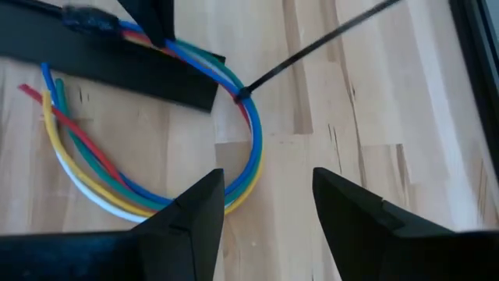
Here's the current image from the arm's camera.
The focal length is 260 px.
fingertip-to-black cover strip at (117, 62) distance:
7 inches
